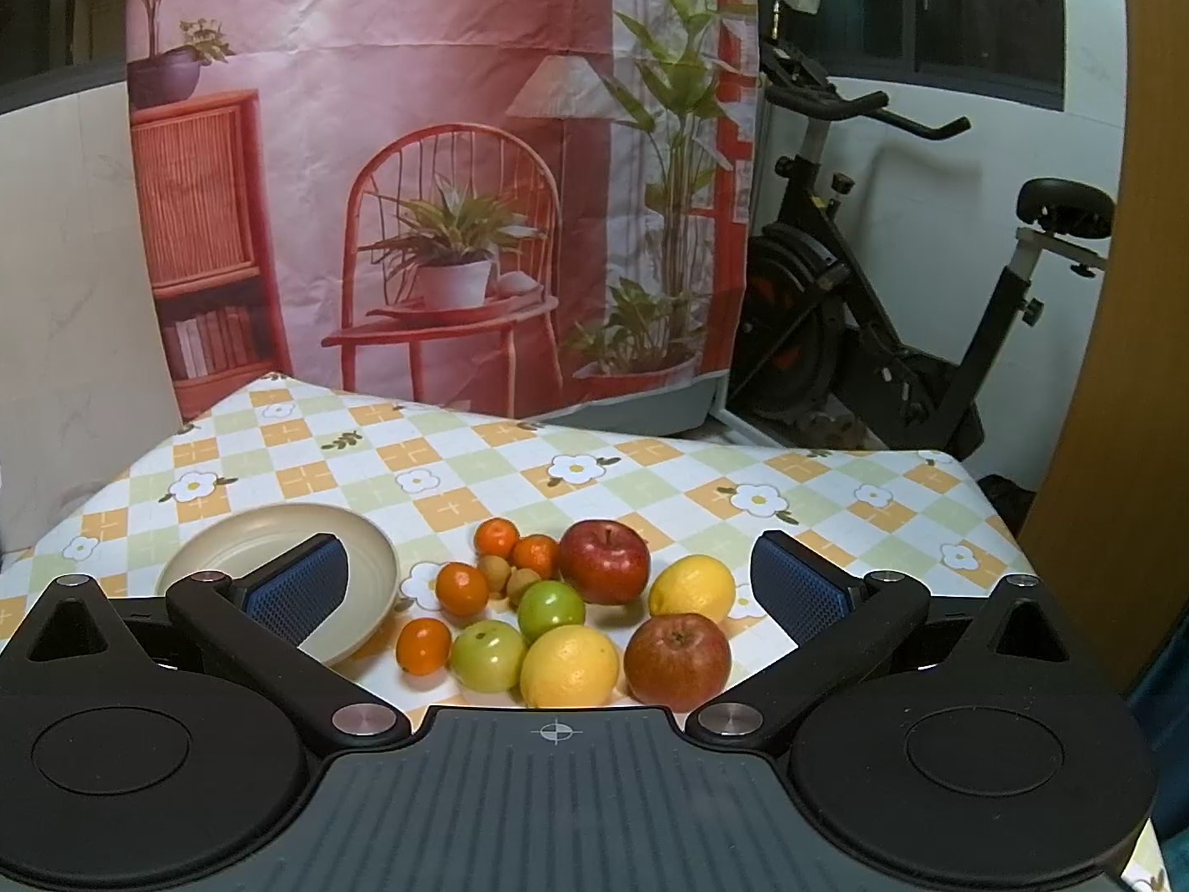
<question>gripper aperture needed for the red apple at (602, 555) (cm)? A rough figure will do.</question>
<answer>~6 centimeters.</answer>
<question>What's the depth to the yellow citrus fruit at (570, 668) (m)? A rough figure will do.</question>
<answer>~0.34 meters.</answer>
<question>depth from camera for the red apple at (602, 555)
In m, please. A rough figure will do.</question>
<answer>~0.42 meters.</answer>
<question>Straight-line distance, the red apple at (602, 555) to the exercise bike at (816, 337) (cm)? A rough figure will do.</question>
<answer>~117 centimeters.</answer>
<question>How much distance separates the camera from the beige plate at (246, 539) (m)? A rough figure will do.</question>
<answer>~0.48 meters.</answer>
